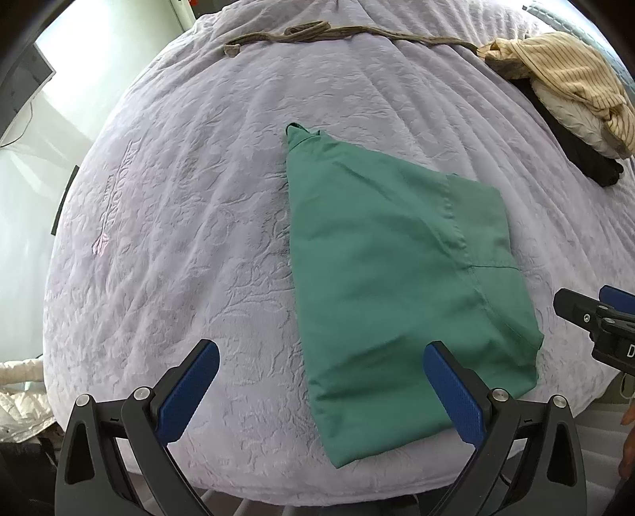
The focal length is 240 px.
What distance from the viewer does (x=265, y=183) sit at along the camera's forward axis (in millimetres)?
282

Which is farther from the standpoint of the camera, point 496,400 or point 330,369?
point 330,369

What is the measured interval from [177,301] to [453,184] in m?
0.34

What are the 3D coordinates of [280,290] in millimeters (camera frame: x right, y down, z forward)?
(-36, 21, 245)

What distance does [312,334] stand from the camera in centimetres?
19.8

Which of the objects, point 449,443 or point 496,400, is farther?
point 449,443

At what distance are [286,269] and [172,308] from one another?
0.14 meters

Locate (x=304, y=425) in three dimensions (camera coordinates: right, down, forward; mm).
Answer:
(-11, 150, 203)

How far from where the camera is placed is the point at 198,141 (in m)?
0.32

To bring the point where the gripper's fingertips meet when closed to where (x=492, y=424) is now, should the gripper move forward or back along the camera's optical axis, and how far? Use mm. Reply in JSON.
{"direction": "back", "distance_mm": 82}

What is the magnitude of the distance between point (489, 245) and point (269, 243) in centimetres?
24.6

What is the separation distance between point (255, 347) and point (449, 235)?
0.22 metres

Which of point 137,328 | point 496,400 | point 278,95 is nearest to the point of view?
point 496,400

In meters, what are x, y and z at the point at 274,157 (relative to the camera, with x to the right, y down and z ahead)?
(-0.055, -0.147, 0.292)

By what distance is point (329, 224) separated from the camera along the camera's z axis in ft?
0.73

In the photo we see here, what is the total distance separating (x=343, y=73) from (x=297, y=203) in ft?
1.11

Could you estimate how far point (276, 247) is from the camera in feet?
0.85

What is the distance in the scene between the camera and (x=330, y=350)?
0.617ft

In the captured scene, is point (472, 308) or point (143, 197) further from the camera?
point (143, 197)

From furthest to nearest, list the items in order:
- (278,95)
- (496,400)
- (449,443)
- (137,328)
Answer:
(278,95) → (137,328) → (449,443) → (496,400)

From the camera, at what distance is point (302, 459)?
18.7 cm

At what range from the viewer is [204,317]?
241 mm

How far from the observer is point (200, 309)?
244 mm

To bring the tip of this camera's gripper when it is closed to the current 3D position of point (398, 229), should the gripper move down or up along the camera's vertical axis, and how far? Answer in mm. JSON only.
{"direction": "up", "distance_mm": 73}

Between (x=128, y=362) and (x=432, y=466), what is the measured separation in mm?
369

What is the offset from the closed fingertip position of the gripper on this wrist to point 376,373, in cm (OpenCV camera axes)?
(4.9, 5.0, 5.3)

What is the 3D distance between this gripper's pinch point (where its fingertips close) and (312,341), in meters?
0.07
